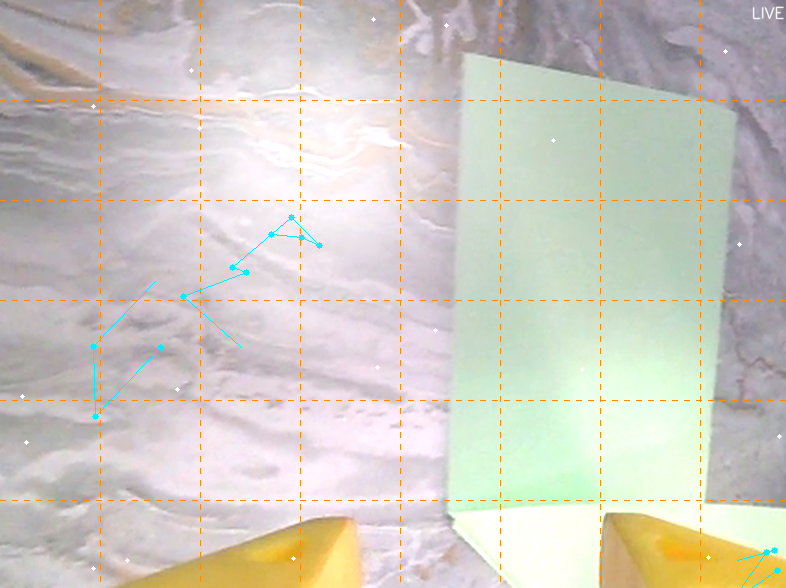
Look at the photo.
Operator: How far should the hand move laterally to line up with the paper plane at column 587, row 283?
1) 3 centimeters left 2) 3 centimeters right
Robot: 2
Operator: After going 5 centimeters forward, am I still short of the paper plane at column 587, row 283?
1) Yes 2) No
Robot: 1
